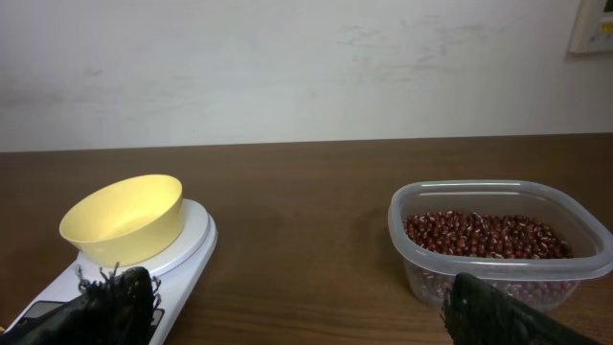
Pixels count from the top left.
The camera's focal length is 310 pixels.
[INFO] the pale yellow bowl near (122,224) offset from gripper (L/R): 0.217 m left
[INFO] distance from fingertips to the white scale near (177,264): 0.263 m
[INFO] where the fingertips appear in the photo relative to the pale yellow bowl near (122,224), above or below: below
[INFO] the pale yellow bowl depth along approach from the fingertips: 0.234 m
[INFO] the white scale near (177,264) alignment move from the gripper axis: 0.130 m left, 0.146 m down
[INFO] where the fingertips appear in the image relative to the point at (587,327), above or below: above
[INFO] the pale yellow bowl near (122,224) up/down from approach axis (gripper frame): 0.138 m down
